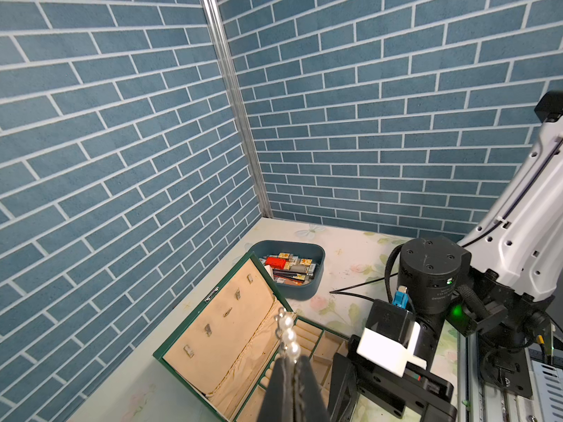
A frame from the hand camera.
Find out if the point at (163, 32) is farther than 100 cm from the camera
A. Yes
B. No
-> B.
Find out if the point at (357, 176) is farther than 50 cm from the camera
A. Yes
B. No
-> A.
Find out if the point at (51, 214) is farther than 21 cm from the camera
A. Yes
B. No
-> A.
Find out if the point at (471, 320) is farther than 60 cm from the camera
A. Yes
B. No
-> B.
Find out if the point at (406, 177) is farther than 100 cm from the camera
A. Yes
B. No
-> B.
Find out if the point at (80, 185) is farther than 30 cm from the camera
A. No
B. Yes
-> B.
